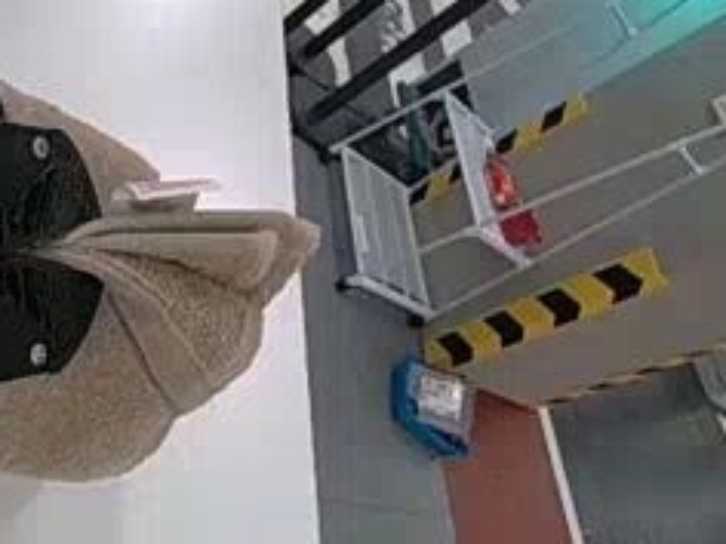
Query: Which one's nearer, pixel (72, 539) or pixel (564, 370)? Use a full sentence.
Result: Checking pixel (72, 539) against pixel (564, 370), the one with less depth is pixel (72, 539).
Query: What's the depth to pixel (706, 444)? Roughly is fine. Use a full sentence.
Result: Looking through the camera, pixel (706, 444) is about 517 centimeters away.
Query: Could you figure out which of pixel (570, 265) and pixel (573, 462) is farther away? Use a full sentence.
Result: Between pixel (570, 265) and pixel (573, 462), the more distant from the lens is pixel (573, 462).
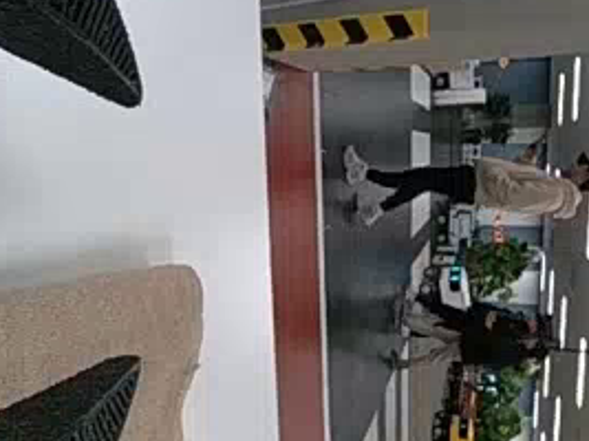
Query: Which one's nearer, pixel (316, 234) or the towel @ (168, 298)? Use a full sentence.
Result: Checking pixel (316, 234) against the towel @ (168, 298), the one with less depth is the towel @ (168, 298).
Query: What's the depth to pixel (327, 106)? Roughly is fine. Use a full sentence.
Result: Looking through the camera, pixel (327, 106) is about 334 centimeters away.
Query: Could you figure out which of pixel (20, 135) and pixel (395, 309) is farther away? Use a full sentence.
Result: Between pixel (20, 135) and pixel (395, 309), the more distant from the lens is pixel (395, 309).
